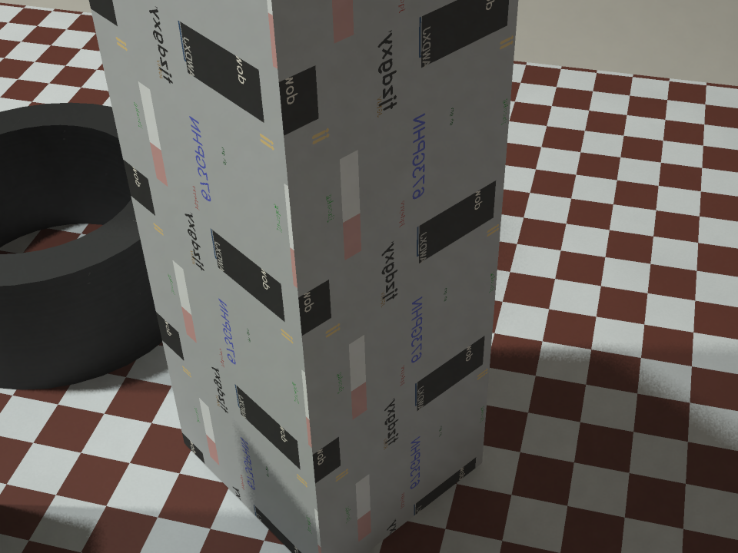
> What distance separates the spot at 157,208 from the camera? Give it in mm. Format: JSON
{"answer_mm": 265}
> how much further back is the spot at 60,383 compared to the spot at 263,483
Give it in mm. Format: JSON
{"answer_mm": 61}
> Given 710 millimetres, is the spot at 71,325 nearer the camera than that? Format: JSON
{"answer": true}
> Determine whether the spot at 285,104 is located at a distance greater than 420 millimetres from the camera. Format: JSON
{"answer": false}
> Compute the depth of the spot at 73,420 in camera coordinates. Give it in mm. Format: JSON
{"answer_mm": 351}
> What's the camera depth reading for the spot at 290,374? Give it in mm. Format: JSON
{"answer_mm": 249}
